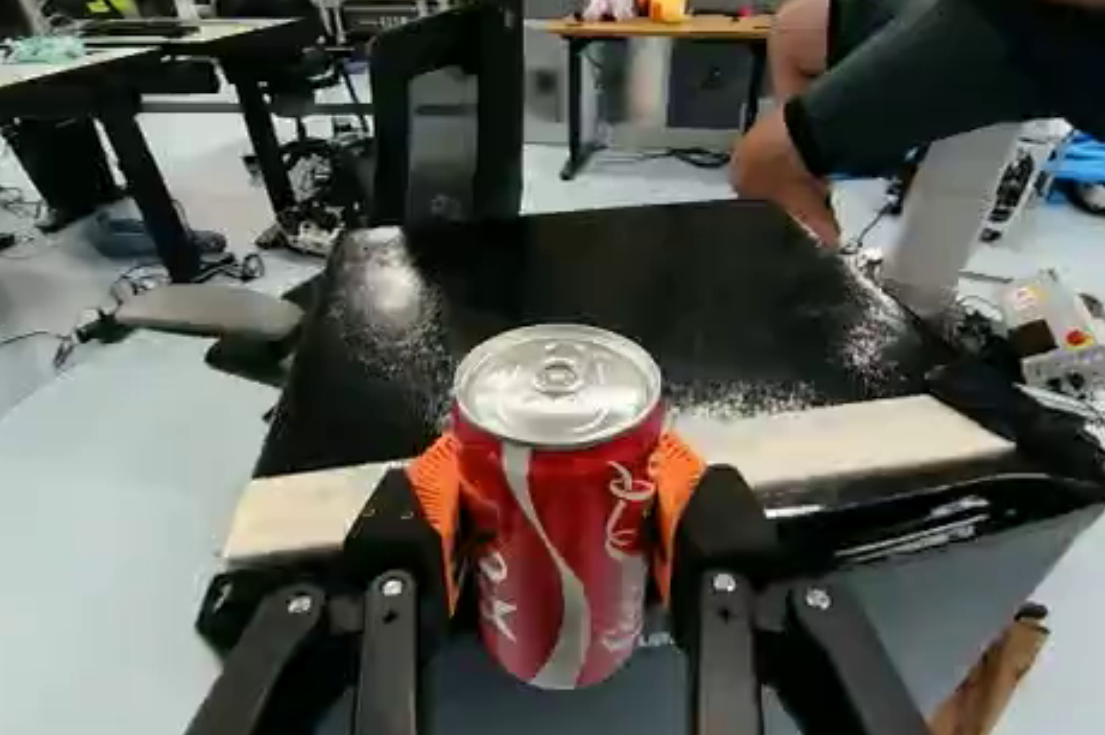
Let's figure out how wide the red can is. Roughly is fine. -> 0.05m.
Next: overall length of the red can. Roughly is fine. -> 0.11m.
